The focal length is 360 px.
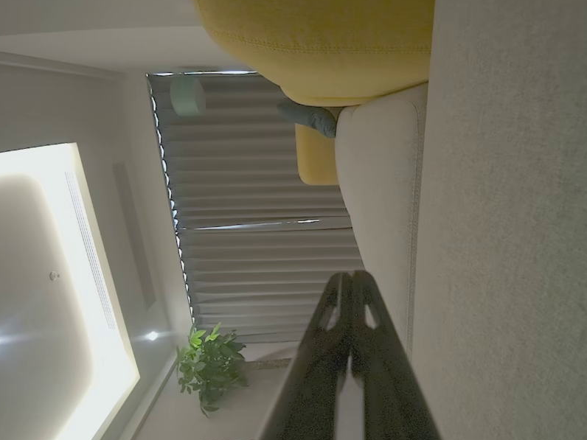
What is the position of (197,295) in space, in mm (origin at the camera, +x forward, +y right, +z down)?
(4377, -1108, 886)

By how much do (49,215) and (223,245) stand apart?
1710 mm

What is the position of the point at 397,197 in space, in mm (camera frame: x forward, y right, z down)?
(655, 191, -41)

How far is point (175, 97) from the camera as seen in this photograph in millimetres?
3278

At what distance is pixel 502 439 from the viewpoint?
0.650 feet

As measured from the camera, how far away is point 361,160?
44.60 inches

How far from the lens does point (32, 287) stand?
2.603 m

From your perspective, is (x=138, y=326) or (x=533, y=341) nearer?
(x=533, y=341)

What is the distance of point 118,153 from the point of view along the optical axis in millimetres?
3761

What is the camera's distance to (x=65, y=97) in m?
3.082

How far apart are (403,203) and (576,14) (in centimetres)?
50.7

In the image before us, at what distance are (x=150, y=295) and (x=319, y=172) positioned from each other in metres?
2.398

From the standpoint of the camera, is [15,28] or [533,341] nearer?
[533,341]

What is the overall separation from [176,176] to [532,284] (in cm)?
413.2

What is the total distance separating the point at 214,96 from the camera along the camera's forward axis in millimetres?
3806

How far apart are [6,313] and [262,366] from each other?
2254 millimetres

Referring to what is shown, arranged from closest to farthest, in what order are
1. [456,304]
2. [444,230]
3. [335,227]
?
1. [456,304]
2. [444,230]
3. [335,227]

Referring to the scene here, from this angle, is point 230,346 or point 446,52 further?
point 230,346

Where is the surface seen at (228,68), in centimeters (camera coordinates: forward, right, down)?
(338.4, -54.2, -130.2)

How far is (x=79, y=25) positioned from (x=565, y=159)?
2.159 m

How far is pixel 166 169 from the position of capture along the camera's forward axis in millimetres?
4022

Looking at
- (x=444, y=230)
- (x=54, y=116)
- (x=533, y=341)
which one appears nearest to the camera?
(x=533, y=341)

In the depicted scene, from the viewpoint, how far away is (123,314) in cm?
357.4
